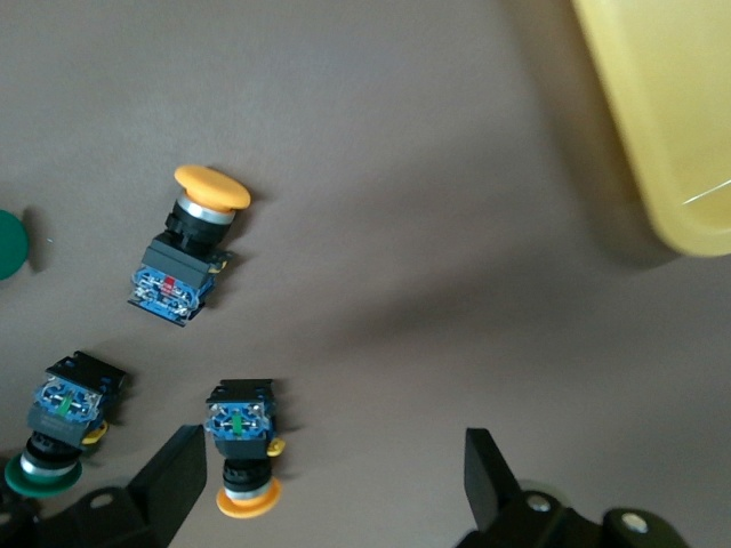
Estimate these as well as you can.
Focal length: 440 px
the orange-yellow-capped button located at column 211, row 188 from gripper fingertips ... 13 cm
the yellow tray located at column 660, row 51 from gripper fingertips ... 25 cm
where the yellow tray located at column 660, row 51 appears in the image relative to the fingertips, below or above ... above
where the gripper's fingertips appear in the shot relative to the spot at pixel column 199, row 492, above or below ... above
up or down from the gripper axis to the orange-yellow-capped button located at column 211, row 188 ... up
